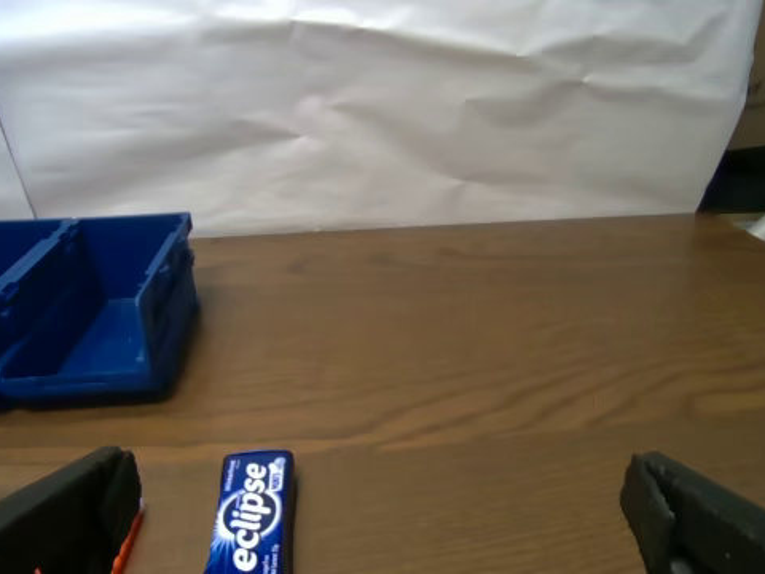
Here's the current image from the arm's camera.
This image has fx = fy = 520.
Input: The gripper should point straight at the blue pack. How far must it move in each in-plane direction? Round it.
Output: 7 centimeters left / 15 centimeters down
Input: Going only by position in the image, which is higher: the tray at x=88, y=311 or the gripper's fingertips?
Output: the tray at x=88, y=311
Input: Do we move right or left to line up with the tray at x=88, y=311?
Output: left
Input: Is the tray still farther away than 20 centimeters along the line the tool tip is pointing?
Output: yes
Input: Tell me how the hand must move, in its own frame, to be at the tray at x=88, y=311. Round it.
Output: 26 centimeters left / 15 centimeters down / 31 centimeters forward
